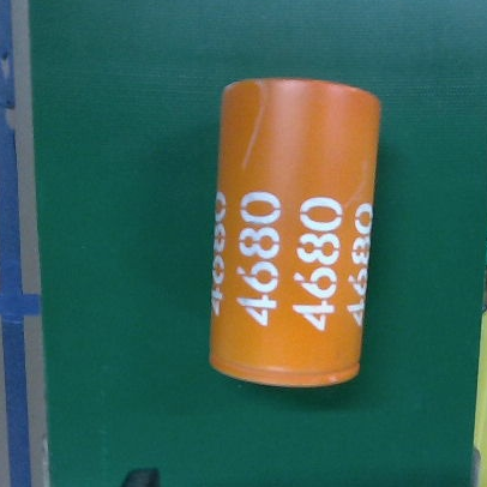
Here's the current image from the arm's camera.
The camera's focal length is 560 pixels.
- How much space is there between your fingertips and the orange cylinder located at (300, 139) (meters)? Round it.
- approximately 0.10 m
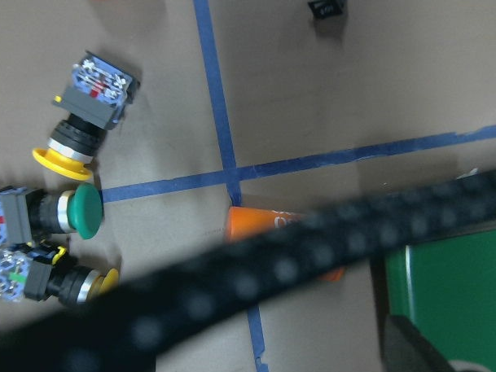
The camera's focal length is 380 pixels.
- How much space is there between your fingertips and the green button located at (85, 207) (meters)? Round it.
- approximately 0.15 m
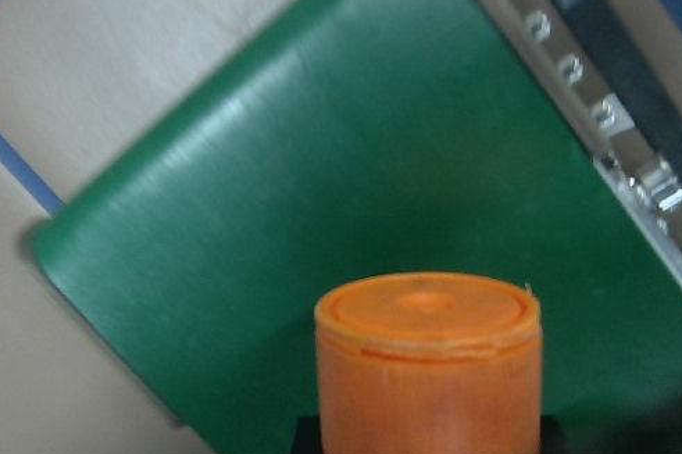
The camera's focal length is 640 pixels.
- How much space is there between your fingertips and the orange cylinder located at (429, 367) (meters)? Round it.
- approximately 0.05 m
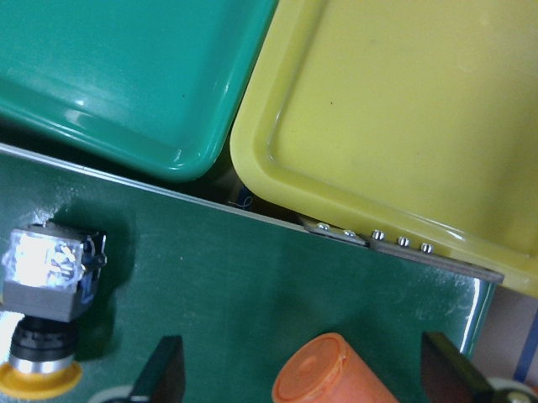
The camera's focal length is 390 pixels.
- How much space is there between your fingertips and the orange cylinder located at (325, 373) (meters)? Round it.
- approximately 0.03 m
